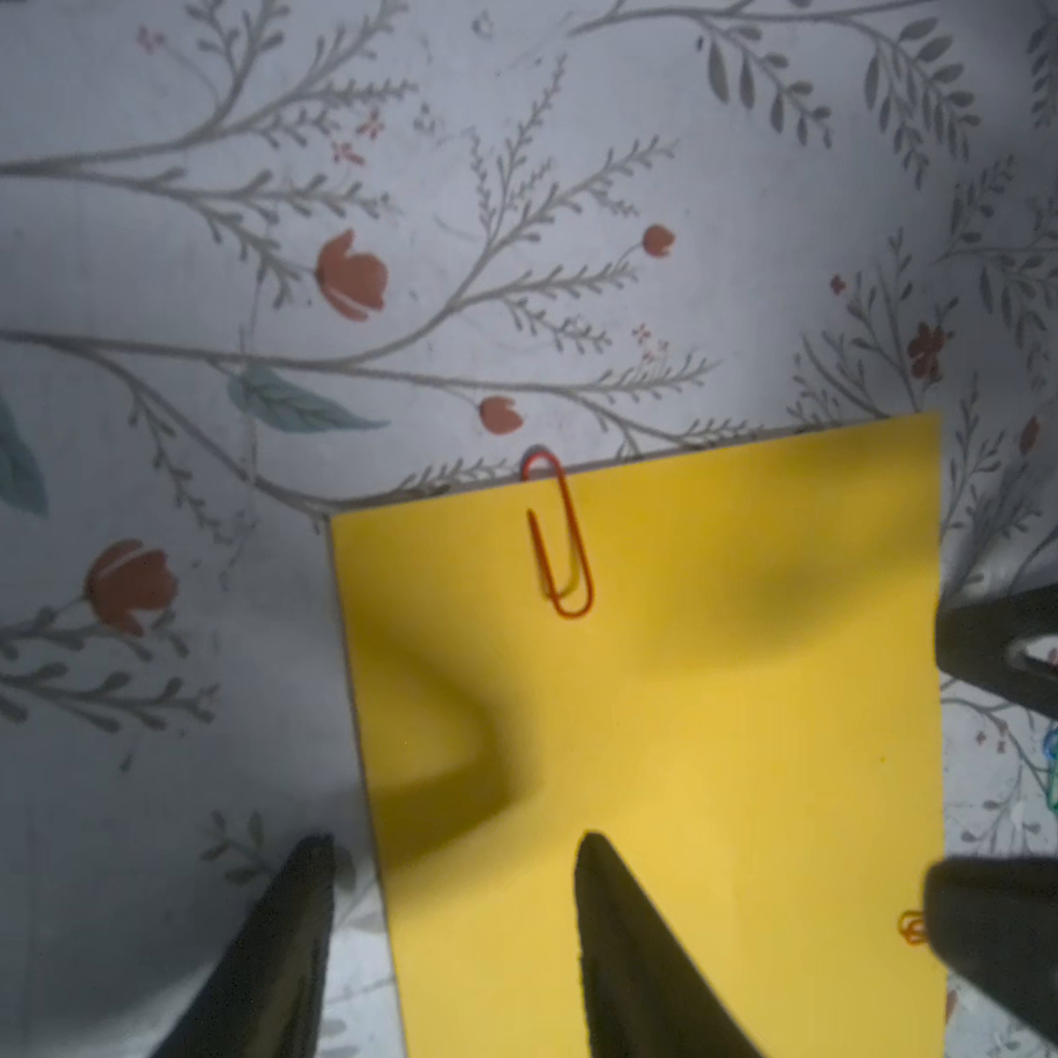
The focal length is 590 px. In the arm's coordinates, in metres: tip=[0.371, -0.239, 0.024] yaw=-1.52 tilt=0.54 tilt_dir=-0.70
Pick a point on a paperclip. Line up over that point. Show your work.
Paperclip: pixel (539, 453)
Where the gripper would land: (426, 828)
Offset right in the picture ≈ 0.021 m
Offset up in the picture ≈ 0.061 m
Picture right, in the arm's axes = (cos(yaw), sin(yaw)) = (cos(-1.52), sin(-1.52)) = (0.051, -0.999)
Picture up, in the arm's axes = (-sin(yaw), cos(yaw)) = (0.999, 0.051)
Move = offset right × picture right + offset up × picture up = 0.021 × (0.051, -0.999) + 0.061 × (0.999, 0.051) = (0.062, -0.018) m
New position = tip + move = (0.371, -0.239) + (0.062, -0.018) = (0.433, -0.257) m
Distance to move = √(0.062² + (-0.018)²) = 0.065 m
Already lined up (within 0.02 m)? 0.065 ≥ 0.02, so no
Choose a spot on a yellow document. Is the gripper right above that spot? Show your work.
Yellow document: pixel (721, 721)
Where the gripper would land: (426, 828)
Offset right in the picture ≈ 0.067 m
Offset up in the picture ≈ 0.008 m
Picture right, in the arm's axes = (cos(yaw), sin(yaw)) = (cos(-1.52), sin(-1.52)) = (0.051, -0.999)
Picture up, in the arm's axes = (-sin(yaw), cos(yaw)) = (0.999, 0.051)
Move = offset right × picture right + offset up × picture up = 0.067 × (0.051, -0.999) + 0.008 × (0.999, 0.051) = (0.011, -0.067) m
New position = tip + move = (0.371, -0.239) + (0.011, -0.067) = (0.382, -0.306) m
Distance to move = √(0.011² + (-0.067)²) = 0.068 m
Lined up (within 0.02 m)? 0.068 ≥ 0.02, so no
